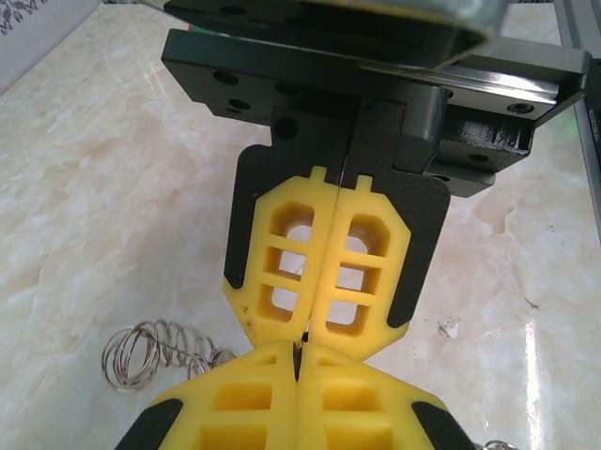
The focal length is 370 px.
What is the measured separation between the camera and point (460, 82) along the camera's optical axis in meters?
0.09

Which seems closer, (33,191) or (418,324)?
(418,324)

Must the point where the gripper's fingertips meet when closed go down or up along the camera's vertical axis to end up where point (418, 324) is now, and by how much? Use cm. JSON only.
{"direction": "down", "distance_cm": 3.3}

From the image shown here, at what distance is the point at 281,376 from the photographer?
73 mm

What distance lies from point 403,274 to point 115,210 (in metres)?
0.33

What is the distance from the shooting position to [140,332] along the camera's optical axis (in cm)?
28.1

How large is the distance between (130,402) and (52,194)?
247 millimetres

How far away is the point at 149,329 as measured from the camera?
0.924 feet

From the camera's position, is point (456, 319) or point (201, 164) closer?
point (456, 319)

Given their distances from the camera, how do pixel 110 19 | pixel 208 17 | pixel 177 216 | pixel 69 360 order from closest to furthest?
pixel 208 17, pixel 69 360, pixel 177 216, pixel 110 19

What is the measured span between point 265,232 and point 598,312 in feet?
0.86

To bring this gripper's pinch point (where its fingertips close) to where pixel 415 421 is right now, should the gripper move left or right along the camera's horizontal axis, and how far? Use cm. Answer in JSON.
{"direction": "right", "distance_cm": 1.9}

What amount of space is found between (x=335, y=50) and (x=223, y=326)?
0.23m

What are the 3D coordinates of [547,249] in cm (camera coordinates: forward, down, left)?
(27.5, 1.6, -19.1)

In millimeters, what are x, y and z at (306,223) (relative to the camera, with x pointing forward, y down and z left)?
(105, -1, -4)

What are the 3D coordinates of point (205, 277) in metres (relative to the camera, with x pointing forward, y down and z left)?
(0.301, 0.041, 0.072)

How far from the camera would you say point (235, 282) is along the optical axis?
10.0 cm

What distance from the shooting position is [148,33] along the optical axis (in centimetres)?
56.3

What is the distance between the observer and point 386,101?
0.09 m

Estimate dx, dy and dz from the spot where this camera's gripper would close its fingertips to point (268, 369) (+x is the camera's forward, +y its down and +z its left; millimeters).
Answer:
(-18, -5, 6)

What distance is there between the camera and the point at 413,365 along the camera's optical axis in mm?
242

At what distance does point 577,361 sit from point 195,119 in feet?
1.33

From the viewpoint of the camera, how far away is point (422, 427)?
57mm

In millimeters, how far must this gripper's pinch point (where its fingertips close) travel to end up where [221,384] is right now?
27

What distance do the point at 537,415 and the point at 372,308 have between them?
0.19 m

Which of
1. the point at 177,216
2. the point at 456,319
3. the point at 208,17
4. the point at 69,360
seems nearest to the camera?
the point at 208,17

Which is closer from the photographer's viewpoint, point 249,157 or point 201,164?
point 249,157
